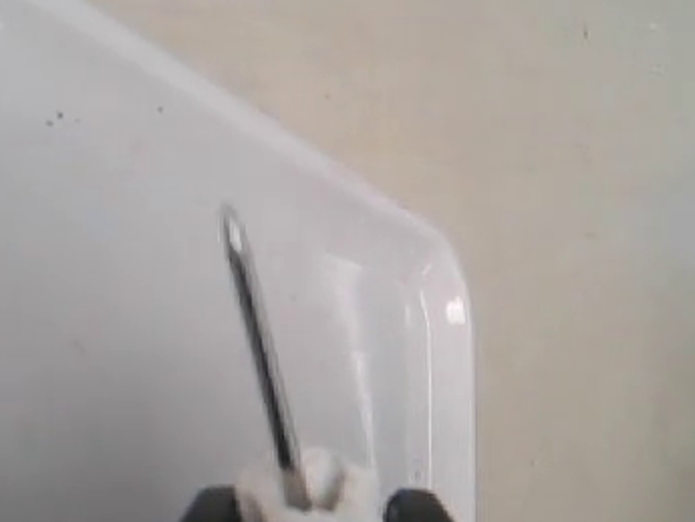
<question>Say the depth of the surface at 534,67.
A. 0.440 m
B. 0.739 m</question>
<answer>A.</answer>
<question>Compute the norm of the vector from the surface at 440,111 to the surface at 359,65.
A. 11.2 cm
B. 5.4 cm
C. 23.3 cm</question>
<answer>B.</answer>
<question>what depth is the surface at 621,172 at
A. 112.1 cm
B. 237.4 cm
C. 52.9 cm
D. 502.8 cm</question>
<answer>C.</answer>
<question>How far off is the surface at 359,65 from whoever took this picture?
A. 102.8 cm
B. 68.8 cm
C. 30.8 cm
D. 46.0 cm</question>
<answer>C.</answer>
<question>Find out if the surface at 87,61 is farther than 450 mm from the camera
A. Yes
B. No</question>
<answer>B.</answer>
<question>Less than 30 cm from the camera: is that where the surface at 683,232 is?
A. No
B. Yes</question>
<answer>A.</answer>
